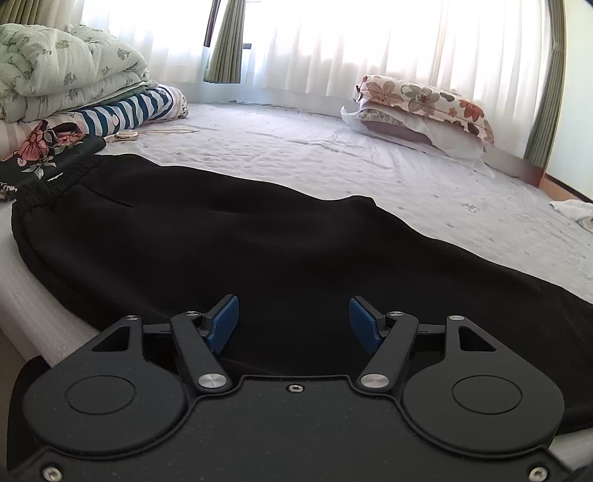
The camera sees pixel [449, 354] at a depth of 66 mm.
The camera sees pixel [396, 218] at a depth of 285 mm.
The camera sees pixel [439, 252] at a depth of 266 mm.
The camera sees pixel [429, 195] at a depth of 515 mm.
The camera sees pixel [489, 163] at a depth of 1524 mm.
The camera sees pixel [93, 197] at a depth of 213 mm.
